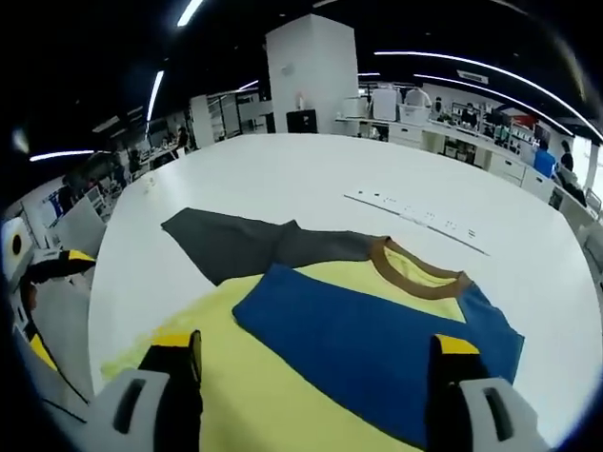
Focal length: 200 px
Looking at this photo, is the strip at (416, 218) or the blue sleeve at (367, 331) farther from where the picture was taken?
The strip

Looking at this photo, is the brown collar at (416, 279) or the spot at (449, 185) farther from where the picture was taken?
The spot at (449, 185)

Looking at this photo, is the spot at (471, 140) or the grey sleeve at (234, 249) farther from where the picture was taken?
The spot at (471, 140)

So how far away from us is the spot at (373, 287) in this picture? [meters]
0.197 meters

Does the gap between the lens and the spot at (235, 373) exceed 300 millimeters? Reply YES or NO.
NO

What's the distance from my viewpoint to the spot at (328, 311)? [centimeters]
18.0 centimeters

